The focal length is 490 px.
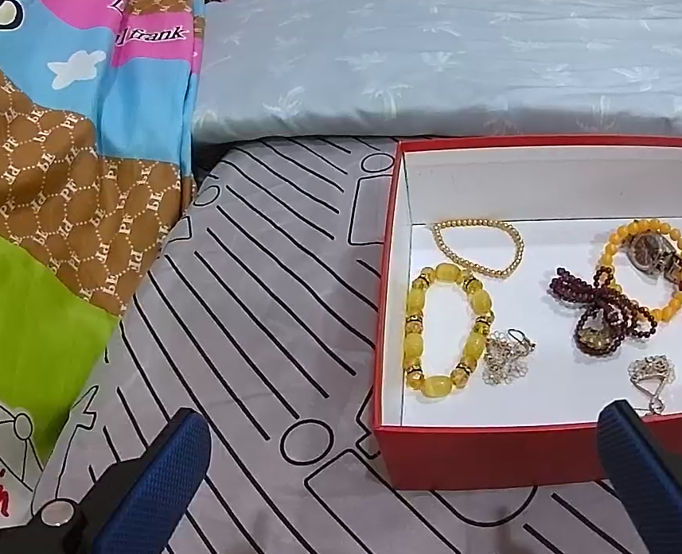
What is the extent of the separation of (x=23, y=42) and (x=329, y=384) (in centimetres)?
44.3

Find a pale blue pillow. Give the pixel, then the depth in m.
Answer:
[559, 29], 0.455 m

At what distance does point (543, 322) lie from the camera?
0.250 meters

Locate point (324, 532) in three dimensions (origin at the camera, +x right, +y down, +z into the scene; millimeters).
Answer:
(-10, 114, 197)

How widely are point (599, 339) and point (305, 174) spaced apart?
253 millimetres

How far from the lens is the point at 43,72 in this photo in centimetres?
38.7

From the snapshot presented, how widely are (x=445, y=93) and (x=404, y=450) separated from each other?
0.998ft

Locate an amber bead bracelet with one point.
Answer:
(642, 271)

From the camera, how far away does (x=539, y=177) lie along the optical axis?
280 millimetres

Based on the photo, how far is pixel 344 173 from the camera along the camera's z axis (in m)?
0.376

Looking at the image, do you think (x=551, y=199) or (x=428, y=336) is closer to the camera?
(x=428, y=336)

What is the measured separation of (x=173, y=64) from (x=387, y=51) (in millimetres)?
224

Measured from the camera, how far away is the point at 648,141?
0.818 feet

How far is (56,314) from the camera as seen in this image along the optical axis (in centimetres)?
32.4

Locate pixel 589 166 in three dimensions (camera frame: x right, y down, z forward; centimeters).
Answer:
(15.1, -6.8, 26.8)

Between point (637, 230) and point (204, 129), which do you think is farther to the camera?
point (204, 129)

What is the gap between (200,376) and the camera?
0.267 metres

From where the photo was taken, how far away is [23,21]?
0.376m

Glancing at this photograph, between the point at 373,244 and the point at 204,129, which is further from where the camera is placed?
the point at 204,129

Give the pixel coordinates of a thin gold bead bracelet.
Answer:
(479, 247)
